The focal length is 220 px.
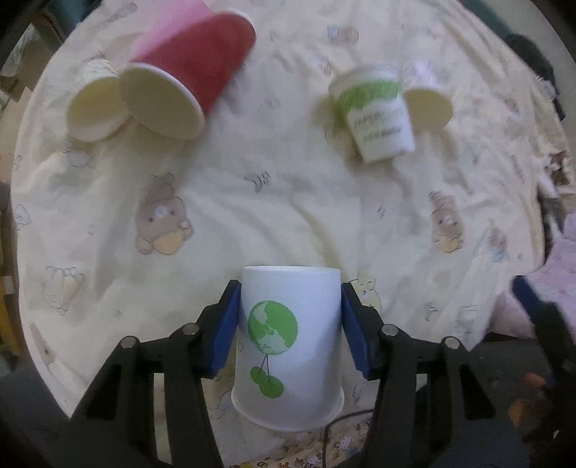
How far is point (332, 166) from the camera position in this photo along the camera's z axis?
0.191 metres

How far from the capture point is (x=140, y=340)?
0.127m

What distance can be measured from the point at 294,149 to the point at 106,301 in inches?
8.53

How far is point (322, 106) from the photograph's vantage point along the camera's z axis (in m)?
0.194

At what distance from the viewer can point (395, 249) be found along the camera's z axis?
0.195 m

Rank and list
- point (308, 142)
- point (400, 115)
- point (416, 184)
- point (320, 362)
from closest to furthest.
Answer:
point (320, 362), point (400, 115), point (308, 142), point (416, 184)

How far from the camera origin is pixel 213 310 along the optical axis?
0.090 metres

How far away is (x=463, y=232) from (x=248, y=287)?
260 millimetres

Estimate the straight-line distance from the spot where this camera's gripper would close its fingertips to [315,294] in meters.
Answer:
0.039

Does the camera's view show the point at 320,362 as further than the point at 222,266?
No

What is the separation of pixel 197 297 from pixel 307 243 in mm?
96

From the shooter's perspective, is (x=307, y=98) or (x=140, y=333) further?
(x=307, y=98)

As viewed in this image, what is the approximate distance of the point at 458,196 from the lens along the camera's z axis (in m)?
0.219

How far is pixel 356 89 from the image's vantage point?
15.3 cm

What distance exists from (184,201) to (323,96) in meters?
0.168

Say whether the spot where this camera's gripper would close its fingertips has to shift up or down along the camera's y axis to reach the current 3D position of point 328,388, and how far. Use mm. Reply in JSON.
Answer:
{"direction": "down", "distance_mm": 43}

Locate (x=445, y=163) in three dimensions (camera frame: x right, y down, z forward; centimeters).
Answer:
(19.9, -8.7, 22.2)

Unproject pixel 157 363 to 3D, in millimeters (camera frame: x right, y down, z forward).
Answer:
(-49, 49, 61)

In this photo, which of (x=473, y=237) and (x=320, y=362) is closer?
(x=320, y=362)

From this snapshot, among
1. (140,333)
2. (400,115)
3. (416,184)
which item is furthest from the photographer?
(416,184)

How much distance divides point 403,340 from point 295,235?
0.121m

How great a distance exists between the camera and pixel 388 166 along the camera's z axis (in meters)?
0.205

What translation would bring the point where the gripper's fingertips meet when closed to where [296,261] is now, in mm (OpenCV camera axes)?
(6, -11, 42)

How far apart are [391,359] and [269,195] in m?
0.148

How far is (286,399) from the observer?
80mm

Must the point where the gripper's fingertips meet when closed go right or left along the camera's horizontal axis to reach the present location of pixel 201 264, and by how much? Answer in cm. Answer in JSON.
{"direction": "left", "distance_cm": 6.7}

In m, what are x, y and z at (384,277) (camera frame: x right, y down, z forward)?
(0.086, 0.042, 0.186)
